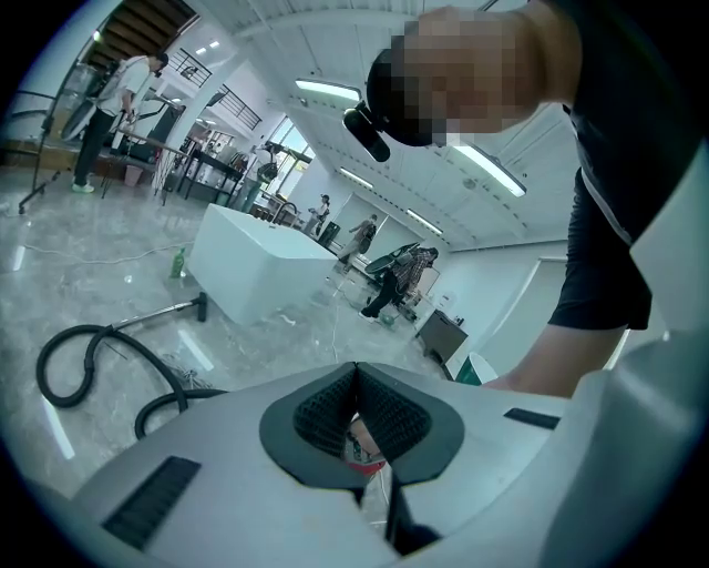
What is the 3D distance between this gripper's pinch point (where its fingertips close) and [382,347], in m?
2.190

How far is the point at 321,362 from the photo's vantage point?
125.9 centimetres

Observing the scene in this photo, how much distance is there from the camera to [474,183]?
1.883m

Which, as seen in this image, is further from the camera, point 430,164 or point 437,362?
point 437,362

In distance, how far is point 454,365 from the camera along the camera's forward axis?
249.5 cm

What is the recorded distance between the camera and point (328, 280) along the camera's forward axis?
331.1cm

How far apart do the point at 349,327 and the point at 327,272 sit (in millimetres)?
784

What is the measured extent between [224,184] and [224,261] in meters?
3.316

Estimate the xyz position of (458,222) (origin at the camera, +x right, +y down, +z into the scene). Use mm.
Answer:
(2736, -1638, 3938)

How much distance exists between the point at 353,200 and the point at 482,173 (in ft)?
13.018

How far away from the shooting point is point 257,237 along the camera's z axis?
39.72 inches

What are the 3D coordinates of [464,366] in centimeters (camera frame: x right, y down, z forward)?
(114.6, 87.4, 147.8)

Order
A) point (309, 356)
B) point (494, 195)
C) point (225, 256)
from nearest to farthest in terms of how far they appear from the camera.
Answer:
1. point (225, 256)
2. point (309, 356)
3. point (494, 195)

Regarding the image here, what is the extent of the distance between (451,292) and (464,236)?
5.325ft

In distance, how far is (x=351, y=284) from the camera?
4.199 metres

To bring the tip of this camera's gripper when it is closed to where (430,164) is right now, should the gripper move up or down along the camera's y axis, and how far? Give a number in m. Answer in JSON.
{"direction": "up", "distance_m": 2.053}

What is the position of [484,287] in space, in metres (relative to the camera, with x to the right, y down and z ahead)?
(2.686, 0.089, 2.996)

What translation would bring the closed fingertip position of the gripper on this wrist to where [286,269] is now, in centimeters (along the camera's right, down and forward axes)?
(-50.0, -15.7, 102.9)

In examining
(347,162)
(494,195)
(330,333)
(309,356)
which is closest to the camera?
(309,356)

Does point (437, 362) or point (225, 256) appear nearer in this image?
point (225, 256)

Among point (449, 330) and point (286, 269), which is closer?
point (286, 269)

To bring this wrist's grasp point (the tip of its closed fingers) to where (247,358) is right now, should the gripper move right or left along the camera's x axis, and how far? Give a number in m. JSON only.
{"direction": "left", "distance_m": 0.669}

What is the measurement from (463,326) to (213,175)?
236.93 inches

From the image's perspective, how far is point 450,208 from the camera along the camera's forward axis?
3580mm

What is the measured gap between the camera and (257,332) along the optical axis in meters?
1.102

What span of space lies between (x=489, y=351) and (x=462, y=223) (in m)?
3.219

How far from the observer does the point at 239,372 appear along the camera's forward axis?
0.768 m
